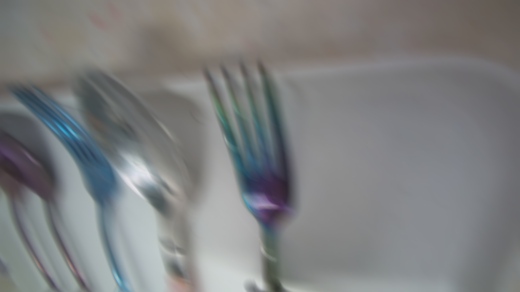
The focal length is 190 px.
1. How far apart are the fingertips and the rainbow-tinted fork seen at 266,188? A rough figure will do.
5 centimetres
